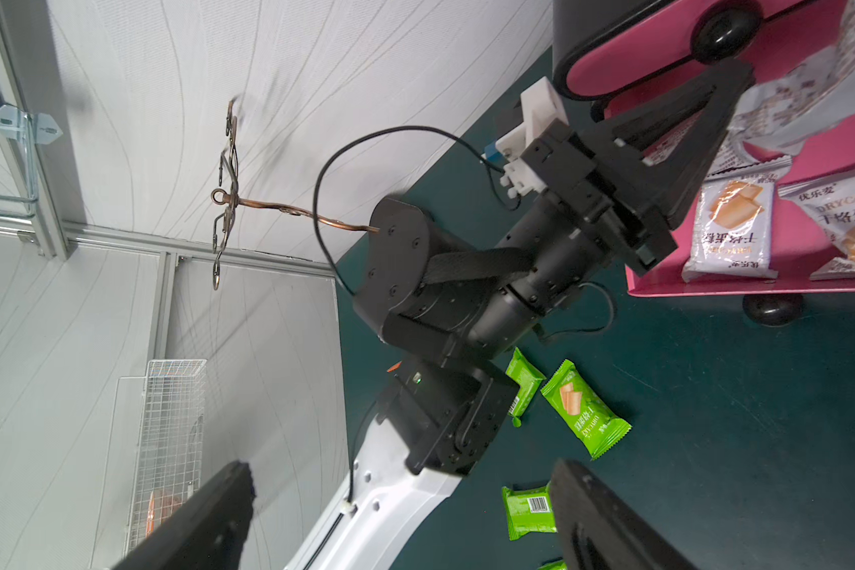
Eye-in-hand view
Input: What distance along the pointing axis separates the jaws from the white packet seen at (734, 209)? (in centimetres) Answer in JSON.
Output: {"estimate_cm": 18.8}
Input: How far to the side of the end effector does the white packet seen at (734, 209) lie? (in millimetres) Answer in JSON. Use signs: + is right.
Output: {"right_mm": 249}
